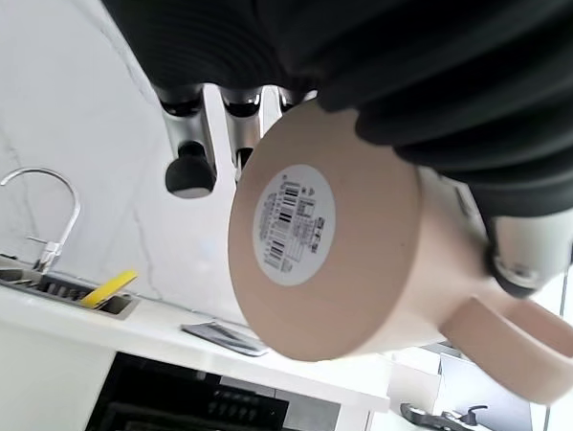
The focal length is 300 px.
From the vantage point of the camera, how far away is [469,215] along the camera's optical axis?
0.077 meters

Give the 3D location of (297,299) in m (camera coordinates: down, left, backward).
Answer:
(0.026, -0.004, -0.092)

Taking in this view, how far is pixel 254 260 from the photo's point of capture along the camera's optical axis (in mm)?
108

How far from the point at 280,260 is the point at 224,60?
59 mm

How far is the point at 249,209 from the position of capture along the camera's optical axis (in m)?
0.114

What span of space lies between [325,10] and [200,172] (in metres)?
0.100

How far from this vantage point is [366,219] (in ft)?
0.253

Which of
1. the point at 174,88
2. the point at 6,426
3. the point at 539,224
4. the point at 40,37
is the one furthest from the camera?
the point at 40,37

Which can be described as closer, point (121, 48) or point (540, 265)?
point (540, 265)

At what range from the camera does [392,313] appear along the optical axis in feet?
0.235

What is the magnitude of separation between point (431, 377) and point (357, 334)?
3.385 ft

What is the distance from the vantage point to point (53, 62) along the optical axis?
777 mm

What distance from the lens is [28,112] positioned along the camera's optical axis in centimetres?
79.5

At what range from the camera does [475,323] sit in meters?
0.083

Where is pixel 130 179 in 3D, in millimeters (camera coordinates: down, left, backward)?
(-105, 461, -897)

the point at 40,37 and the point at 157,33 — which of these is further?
the point at 40,37

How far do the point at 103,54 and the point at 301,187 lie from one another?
0.939 metres

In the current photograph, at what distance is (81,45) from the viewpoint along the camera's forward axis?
782 mm

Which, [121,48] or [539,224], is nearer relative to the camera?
[539,224]

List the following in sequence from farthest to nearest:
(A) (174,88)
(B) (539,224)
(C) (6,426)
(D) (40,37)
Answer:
1. (D) (40,37)
2. (C) (6,426)
3. (A) (174,88)
4. (B) (539,224)

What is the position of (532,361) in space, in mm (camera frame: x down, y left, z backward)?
(38, -65, -75)

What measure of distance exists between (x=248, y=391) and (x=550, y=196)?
2.283 ft

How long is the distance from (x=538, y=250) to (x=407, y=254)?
0.099ft
